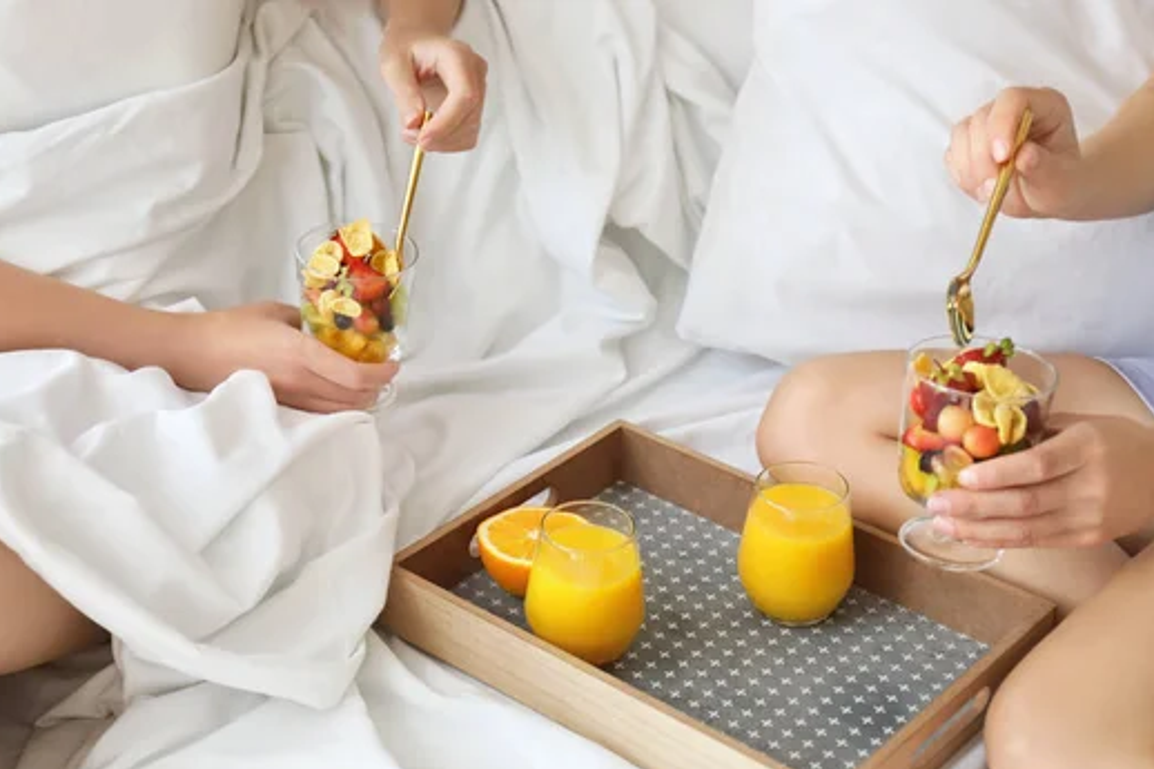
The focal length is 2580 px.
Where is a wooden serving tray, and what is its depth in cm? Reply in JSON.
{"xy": [736, 665], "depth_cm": 156.8}
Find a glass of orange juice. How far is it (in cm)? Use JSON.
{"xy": [798, 544], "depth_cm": 154.7}
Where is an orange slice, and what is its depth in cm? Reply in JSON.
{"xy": [515, 544], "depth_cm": 162.4}
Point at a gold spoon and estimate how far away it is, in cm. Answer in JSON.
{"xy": [979, 248], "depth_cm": 149.9}
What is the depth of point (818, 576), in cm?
156.1
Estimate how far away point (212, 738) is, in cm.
150.9
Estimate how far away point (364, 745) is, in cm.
149.7
